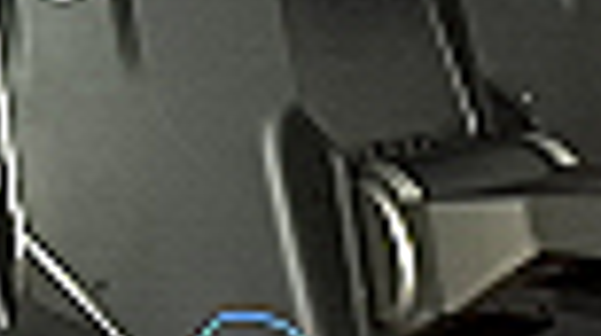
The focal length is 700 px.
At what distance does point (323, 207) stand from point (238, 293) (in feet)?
0.29

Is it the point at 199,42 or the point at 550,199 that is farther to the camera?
the point at 199,42

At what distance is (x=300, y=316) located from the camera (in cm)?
53.1

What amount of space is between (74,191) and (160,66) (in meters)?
0.11

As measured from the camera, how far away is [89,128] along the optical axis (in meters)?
0.48

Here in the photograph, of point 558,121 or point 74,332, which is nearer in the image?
point 74,332

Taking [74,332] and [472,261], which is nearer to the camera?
[472,261]

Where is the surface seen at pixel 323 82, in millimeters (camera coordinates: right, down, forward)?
(20, -75, 607)

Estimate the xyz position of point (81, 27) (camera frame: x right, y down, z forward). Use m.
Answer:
(-0.157, -0.101, 0.489)

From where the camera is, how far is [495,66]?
65.5 cm

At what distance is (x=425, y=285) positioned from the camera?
0.48m

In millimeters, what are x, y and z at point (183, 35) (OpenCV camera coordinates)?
(-90, -101, 525)

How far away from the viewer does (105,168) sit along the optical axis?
0.48 meters

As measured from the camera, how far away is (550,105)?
2.231 feet

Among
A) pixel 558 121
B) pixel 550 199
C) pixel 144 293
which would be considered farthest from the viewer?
pixel 558 121

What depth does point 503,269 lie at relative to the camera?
1.406 feet

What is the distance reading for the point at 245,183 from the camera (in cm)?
52.8

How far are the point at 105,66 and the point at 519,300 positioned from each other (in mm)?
316

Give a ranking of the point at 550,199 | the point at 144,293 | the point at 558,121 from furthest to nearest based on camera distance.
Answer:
the point at 558,121, the point at 144,293, the point at 550,199

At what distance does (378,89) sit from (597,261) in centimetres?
27.1

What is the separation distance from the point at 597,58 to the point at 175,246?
474mm

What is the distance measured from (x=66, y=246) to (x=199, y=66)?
0.537 ft

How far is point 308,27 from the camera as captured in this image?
0.61 meters
